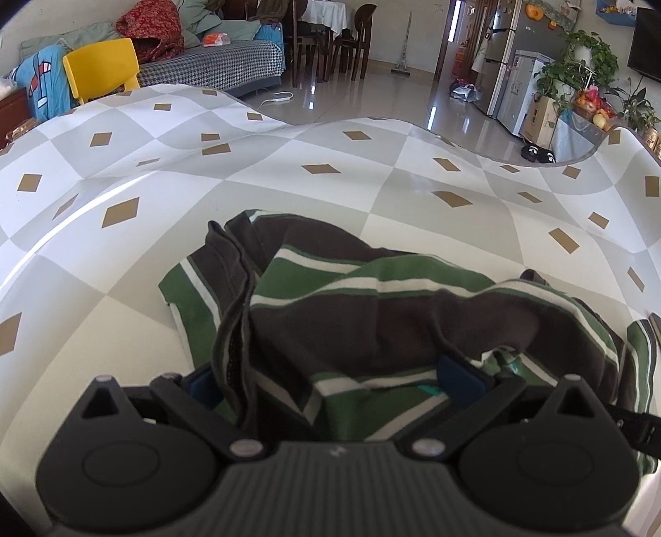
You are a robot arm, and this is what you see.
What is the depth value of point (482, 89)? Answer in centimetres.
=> ~245.3 cm
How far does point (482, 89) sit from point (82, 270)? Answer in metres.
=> ~3.475 m
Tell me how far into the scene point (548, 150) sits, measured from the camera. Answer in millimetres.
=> ~1516 mm
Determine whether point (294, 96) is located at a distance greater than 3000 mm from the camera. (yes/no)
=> no
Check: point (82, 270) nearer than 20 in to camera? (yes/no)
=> yes
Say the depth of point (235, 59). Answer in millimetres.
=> ~1240 mm
